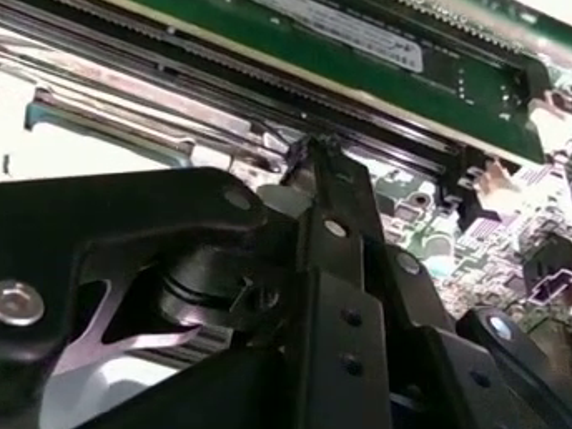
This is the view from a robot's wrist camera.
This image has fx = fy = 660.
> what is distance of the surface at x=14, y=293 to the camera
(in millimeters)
Approximately 74 mm.
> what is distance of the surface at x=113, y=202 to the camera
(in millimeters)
Approximately 98 mm.
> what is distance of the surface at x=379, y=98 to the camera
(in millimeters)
Approximately 114 mm.
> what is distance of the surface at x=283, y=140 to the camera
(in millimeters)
Approximately 161 mm.
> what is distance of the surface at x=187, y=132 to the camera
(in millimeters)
Approximately 163 mm.
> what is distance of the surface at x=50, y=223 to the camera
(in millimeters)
Approximately 87 mm.
